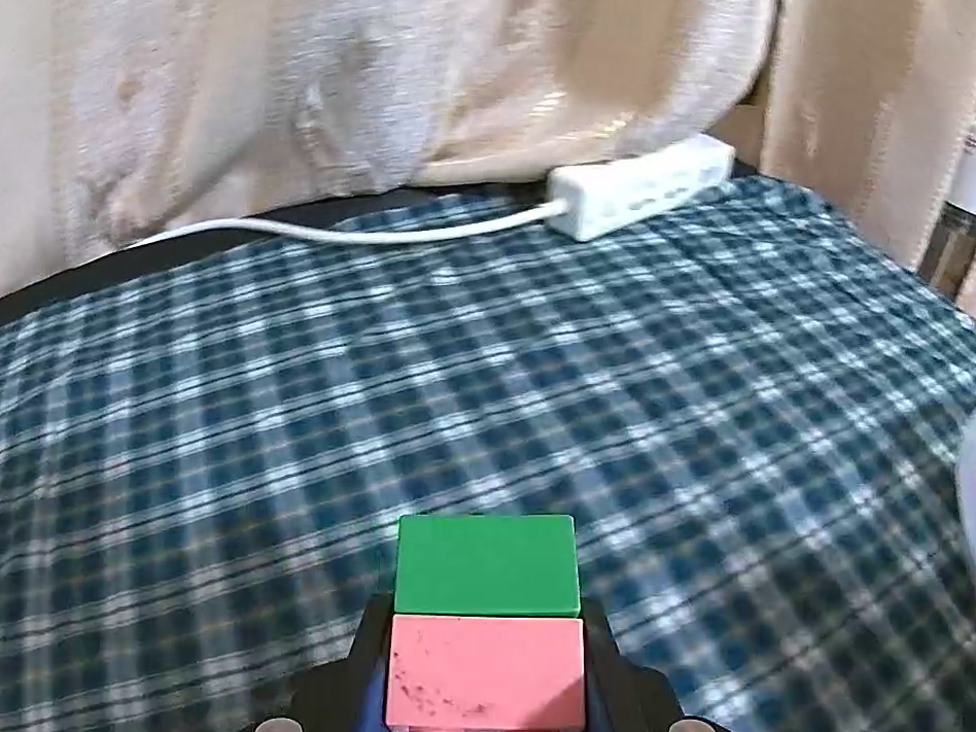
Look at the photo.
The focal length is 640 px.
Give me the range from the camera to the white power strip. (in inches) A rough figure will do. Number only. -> 16
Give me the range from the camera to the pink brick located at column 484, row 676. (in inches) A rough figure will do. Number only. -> 4
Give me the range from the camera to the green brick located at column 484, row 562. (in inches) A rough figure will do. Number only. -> 4
